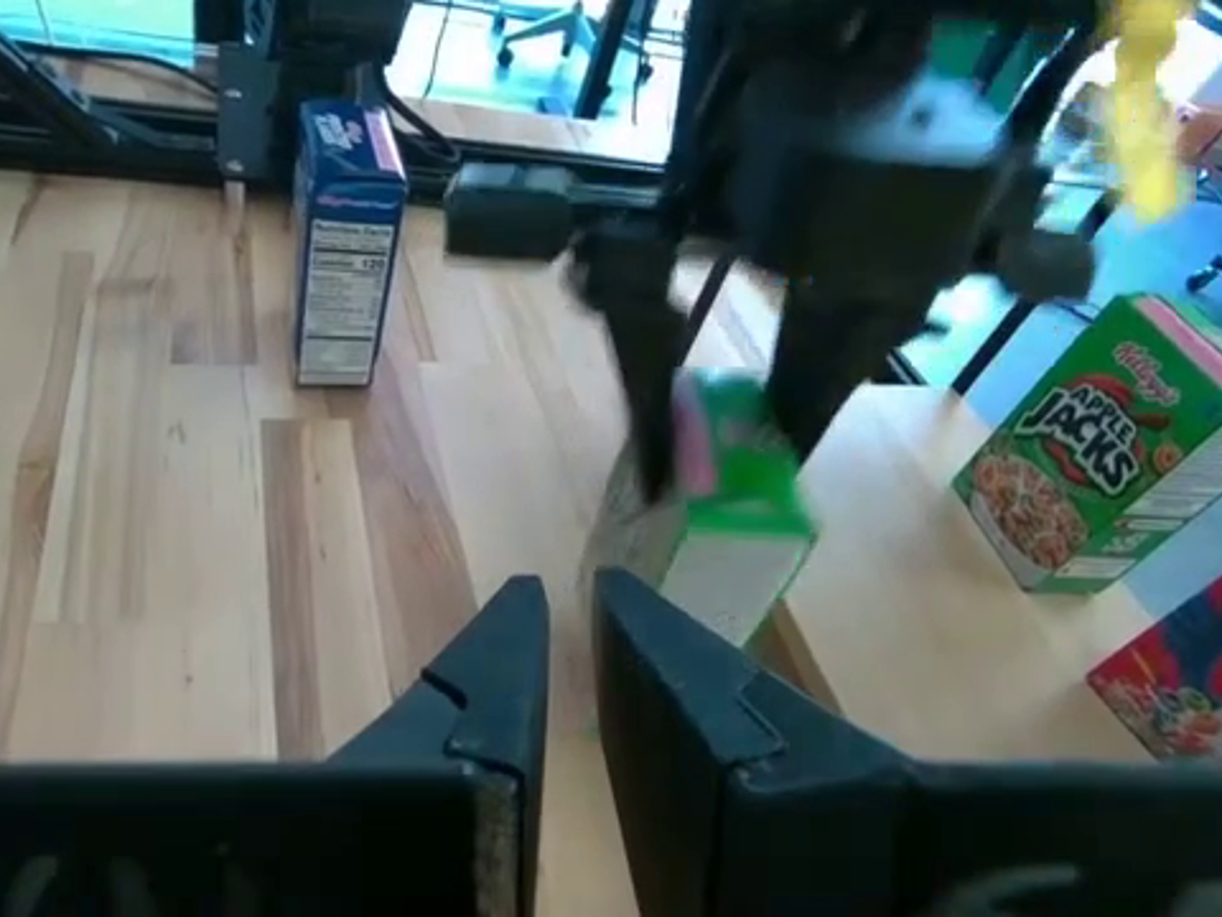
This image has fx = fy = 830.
<question>What depth does the camera see the blue box at (350, 187) at? Reply in plain English.</question>
<answer>It's about 13.9 inches away.</answer>
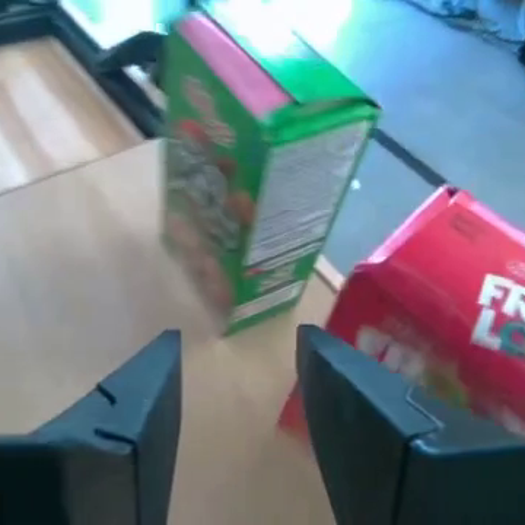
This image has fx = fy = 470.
<question>What depth does the camera see the box at (270, 121) at? Reply in plain English.</question>
<answer>It's about 5.3 inches away.</answer>
